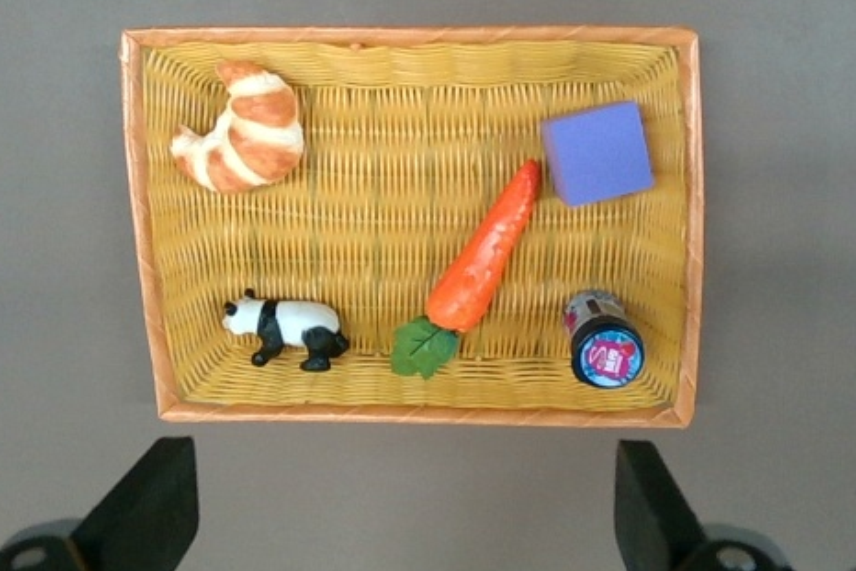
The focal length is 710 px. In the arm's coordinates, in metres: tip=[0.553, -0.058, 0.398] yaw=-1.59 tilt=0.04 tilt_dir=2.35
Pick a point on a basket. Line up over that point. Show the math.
Basket: at (421, 118)
Where the gripper would land: (451, 234)
Error right in the picture ≈ -0.021 m
Error up in the picture ≈ 0.091 m
Picture right, in the arm's axes = (cos(yaw), sin(yaw)) = (cos(-1.59), sin(-1.59)) = (-0.019, -1.000)
Picture up, in the arm's axes = (-sin(yaw), cos(yaw)) = (1.000, -0.019)
Move = error right · picture right + error up · picture up = -0.021 · (-0.019, -1.000) + 0.091 · (1.000, -0.019) = (0.091, 0.019) m
Target = tip + move = (0.553, -0.058) + (0.091, 0.019) = (0.644, -0.039) m
Length of the move = √(0.091² + 0.019²) = 0.093 m
Lined up already (within 0.02 m)? 0.093 ≥ 0.02, so no
